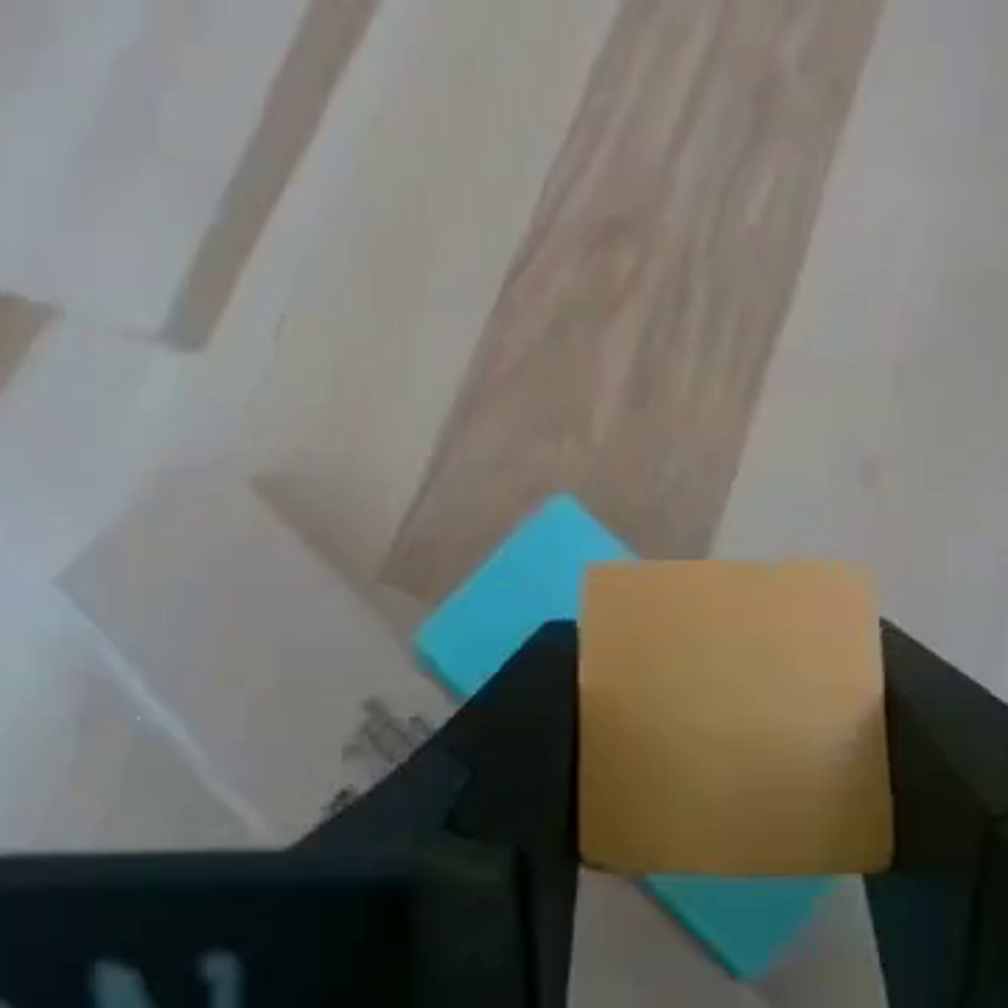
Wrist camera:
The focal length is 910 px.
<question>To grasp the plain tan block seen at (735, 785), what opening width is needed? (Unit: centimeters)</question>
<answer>Looks like 2.8 cm.</answer>
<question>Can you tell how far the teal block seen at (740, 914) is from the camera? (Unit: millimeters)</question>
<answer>Close to 111 mm.</answer>
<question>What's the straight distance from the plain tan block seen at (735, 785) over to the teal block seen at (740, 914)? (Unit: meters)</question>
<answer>It comes to 0.038 m.</answer>
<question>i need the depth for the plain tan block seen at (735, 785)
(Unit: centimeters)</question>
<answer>The depth is 8.2 cm.</answer>
